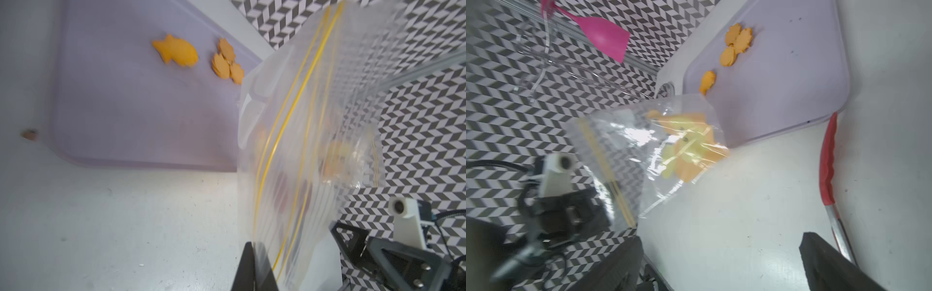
> Which way is the tray near (780,75) from the gripper, left or right?
Right
> In the wrist-mounted camera's frame, is an up or a down shift needed to point at the tray near (780,75)?
Up
